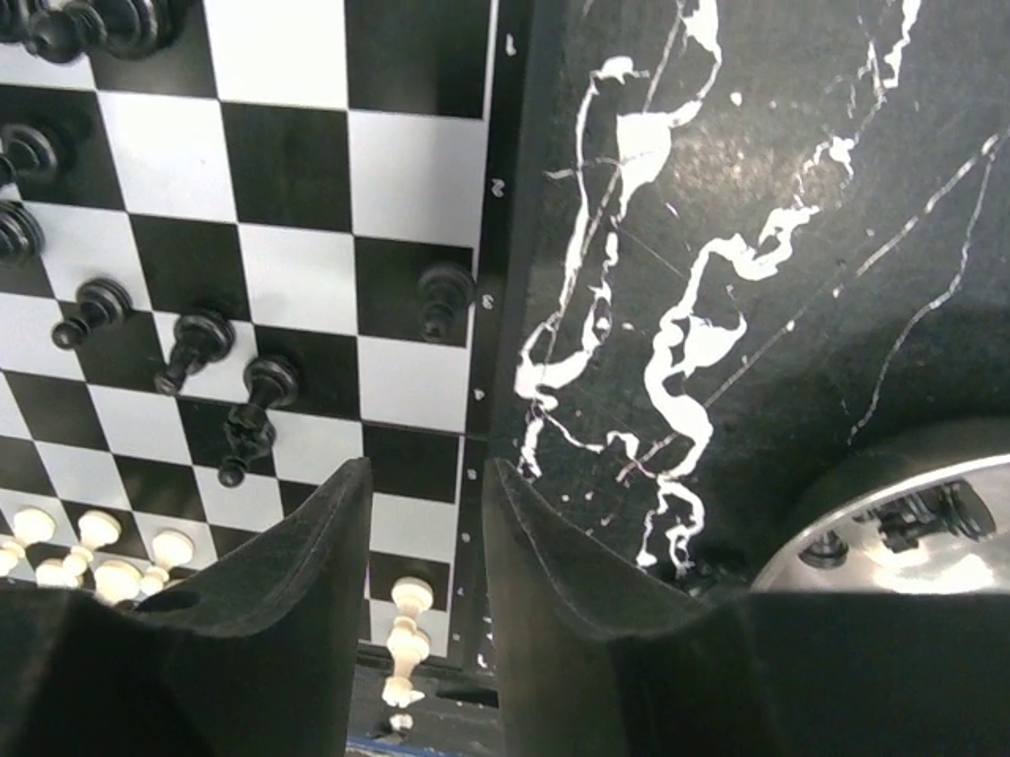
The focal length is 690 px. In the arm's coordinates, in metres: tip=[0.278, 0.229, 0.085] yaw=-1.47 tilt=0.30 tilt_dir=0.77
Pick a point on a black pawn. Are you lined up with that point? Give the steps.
Black pawn: pixel (104, 300)
Going straight down, the gripper lands at: (464, 344)
Error right in the picture ≈ -0.104 m
Error up in the picture ≈ 0.007 m
Picture right, in the arm's axes = (cos(yaw), sin(yaw)) = (cos(-1.47), sin(-1.47)) = (0.101, -0.995)
Picture up, in the arm's axes = (-sin(yaw), cos(yaw)) = (0.995, 0.101)
Move = error right * picture right + error up * picture up = -0.104 * (0.101, -0.995) + 0.007 * (0.995, 0.101) = (-0.004, 0.104) m
Goal = tip + move = (0.278, 0.229) + (-0.004, 0.104) = (0.274, 0.333) m
Length of the move = sqrt((-0.004)^2 + 0.104^2) = 0.104 m
Lined up (within 0.02 m)? 0.104 >= 0.02, so no
